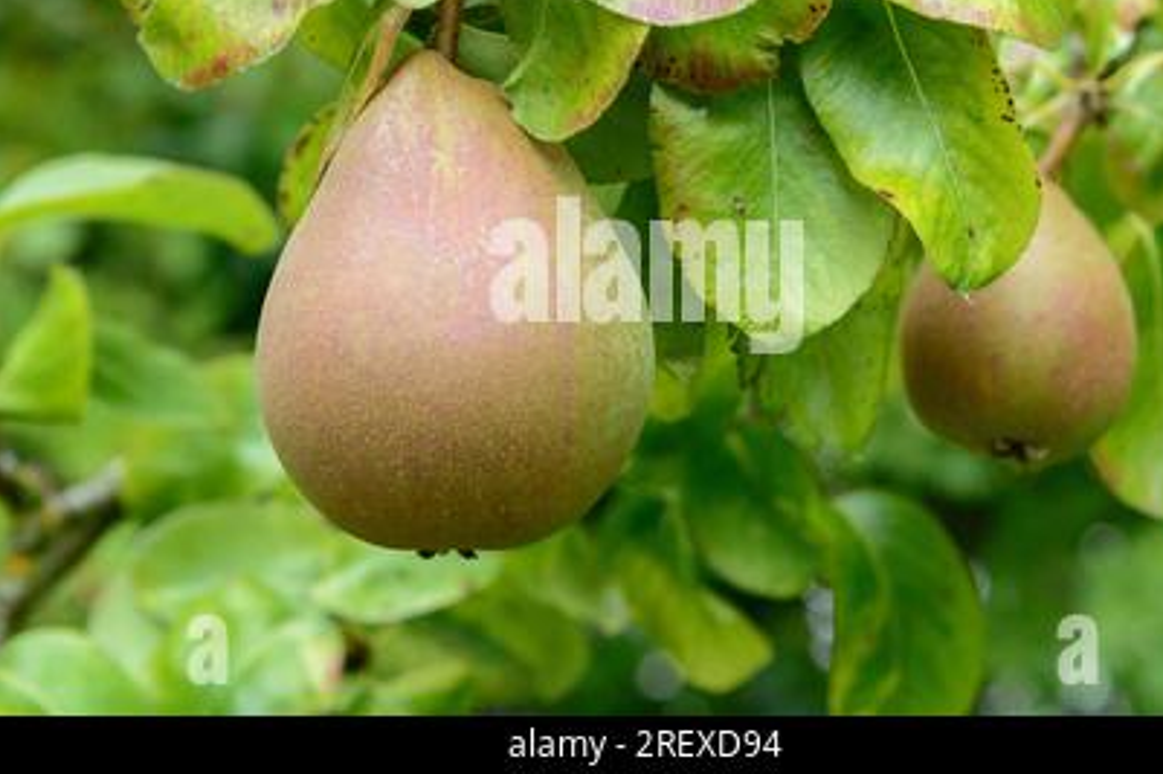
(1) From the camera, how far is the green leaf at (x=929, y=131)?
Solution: approximately 58.4 cm
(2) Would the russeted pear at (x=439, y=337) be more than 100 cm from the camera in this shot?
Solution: no
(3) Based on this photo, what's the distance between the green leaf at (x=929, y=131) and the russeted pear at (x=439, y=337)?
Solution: approximately 10.6 cm
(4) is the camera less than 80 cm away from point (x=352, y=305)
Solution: yes
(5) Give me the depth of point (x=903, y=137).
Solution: approximately 58.3 cm
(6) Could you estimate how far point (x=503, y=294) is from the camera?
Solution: approximately 54.2 cm
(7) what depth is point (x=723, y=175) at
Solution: approximately 58.0 cm
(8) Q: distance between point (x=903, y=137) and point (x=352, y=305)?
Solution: approximately 11.1 cm
